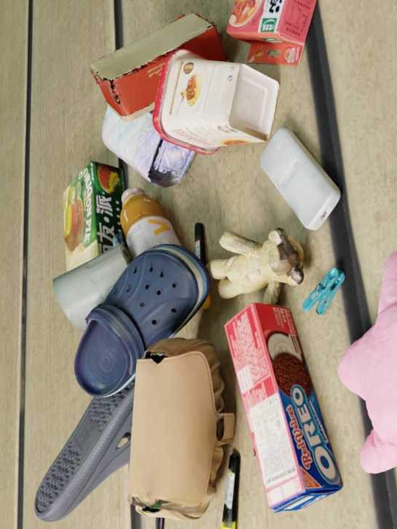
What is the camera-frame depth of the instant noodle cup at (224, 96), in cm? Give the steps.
Edges: (158, 93), (273, 120)
Real size across the view ≈ 14.6 cm
Size in the image = √((273 − 158)² + (120 − 93)²) = 118 px
Focal length ≈ 670 px
Depth = focal length × real size ÷ size in the image = 670 × 14.6 ÷ 118 = 82.9 cm
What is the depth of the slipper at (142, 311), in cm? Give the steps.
Edges: (195, 254), (76, 380)
Real size across the view ≈ 21.3 cm
Size in the image = √((195 − 76)² + (380 − 254)²) = 173 px
Depth = focal length × real size ÷ size in the image = 670 × 21.3 ÷ 173 = 82.5 cm
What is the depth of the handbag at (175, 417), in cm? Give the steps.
Edges: (189, 339), (176, 519)
Real size across the view ≈ 20.5 cm
Size in the image = √((189 − 176)² + (519 − 339)²) = 180 px
Depth = focal length × real size ÷ size in the image = 670 × 20.5 ÷ 180 = 76.3 cm
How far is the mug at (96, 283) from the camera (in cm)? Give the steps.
Edges: (125, 246), (72, 324)
Real size across the view ≈ 13.1 cm
Size in the image = √((125 − 72)² + (324 − 246)²) = 94 px
Depth = focal length × real size ÷ size in the image = 670 × 13.1 ÷ 94 = 93.4 cm
